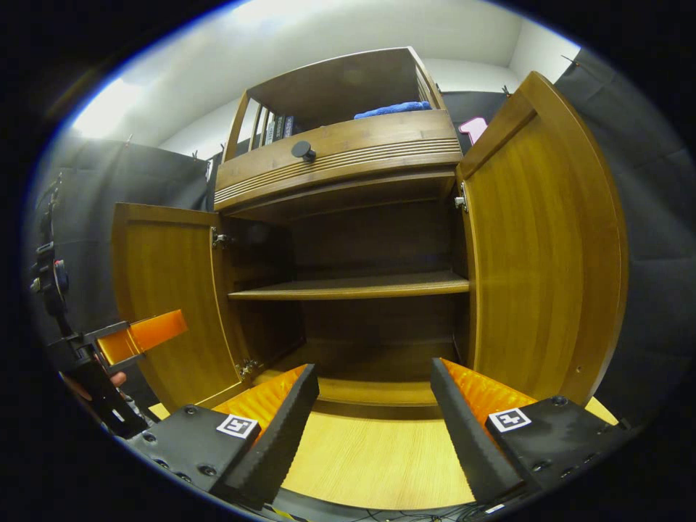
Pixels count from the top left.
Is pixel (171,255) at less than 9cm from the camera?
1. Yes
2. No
2.

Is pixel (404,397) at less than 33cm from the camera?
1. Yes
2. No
1.

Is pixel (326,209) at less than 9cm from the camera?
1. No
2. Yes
1.

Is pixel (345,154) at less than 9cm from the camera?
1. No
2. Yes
1.

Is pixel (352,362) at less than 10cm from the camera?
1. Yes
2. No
2.

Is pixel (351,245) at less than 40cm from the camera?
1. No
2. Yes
2.

